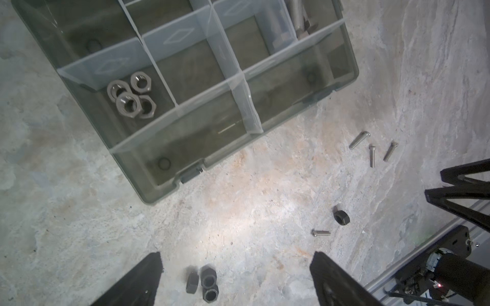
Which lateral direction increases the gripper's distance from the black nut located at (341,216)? left
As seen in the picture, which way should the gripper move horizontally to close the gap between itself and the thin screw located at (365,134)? right
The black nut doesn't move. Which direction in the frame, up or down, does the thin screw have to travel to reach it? down
